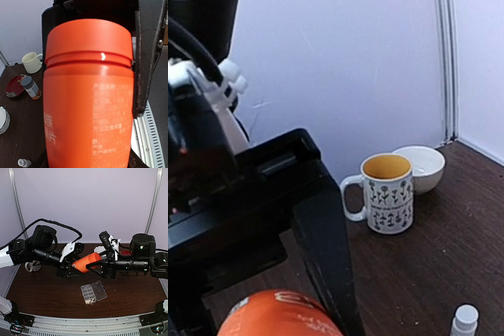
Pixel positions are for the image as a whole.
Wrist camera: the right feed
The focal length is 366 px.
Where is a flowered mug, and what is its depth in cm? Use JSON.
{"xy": [387, 193], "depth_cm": 56.9}
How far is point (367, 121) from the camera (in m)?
0.79
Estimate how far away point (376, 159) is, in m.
0.61
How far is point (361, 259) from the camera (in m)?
0.60
